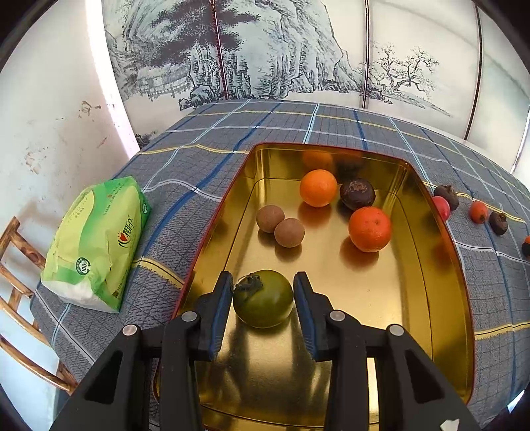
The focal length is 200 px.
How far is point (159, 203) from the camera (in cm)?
20.8
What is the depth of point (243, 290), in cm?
10.6
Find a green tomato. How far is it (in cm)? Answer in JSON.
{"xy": [264, 293], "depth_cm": 10.1}
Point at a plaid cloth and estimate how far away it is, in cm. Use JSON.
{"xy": [185, 172], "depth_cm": 25.2}
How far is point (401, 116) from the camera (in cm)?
54.5
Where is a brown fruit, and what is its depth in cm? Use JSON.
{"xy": [290, 232], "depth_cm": 16.2}
